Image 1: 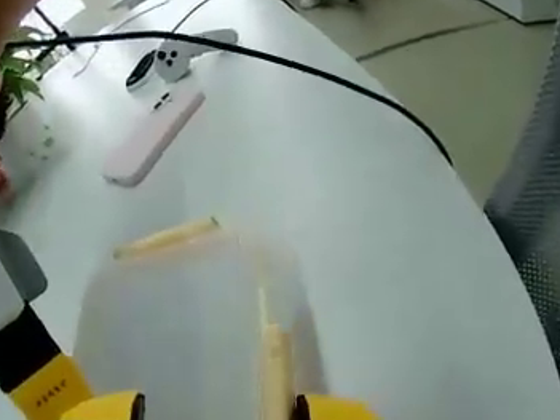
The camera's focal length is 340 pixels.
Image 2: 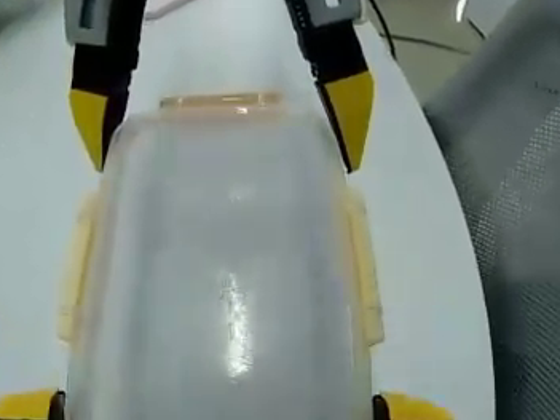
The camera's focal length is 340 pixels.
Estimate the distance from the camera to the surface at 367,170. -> Somewhere near 24.0 centimetres.
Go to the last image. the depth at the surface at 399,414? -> Maybe 8.6 centimetres.
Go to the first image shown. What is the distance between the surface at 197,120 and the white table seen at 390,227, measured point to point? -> Roughly 25.5 centimetres in a straight line.
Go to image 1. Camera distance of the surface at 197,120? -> Close to 37.0 centimetres.
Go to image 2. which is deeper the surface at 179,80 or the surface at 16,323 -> The surface at 179,80 is further away.
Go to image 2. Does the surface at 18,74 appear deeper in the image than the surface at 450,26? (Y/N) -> N
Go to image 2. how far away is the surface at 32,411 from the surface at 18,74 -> Looks like 41.4 centimetres.
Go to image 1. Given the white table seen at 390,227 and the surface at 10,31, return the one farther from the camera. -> The white table seen at 390,227 is deeper.
